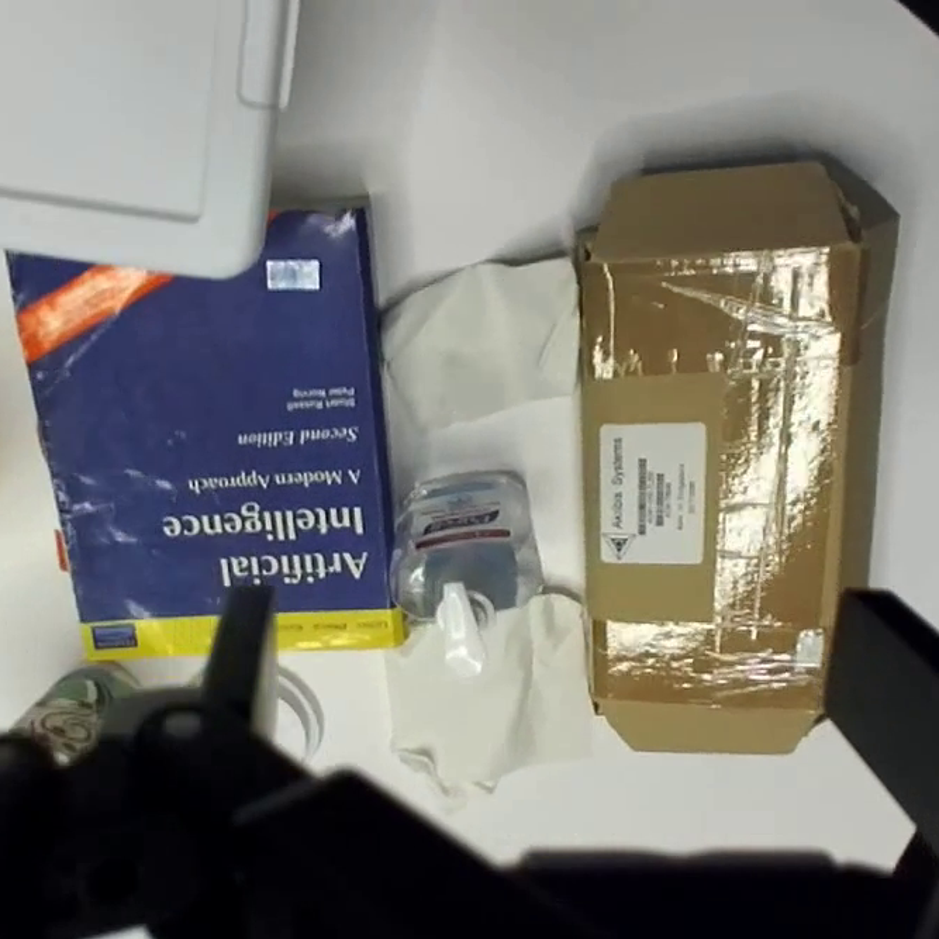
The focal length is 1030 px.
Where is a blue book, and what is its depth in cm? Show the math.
Pixel: (206, 377)
Opposite edges: (48, 459), (382, 424)
Size in pixels = √((382 − 48)² + (459 − 424)²) = 336 px
Actual size ≈ 17.9 cm
Distance from the camera = focal length × actual size / size in pixels = 1030 × 17.9 / 336 = 54.9 cm
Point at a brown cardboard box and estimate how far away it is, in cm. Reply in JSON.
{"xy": [736, 258], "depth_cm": 47.5}
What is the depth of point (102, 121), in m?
0.412
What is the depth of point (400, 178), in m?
0.525
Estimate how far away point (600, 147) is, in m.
0.512
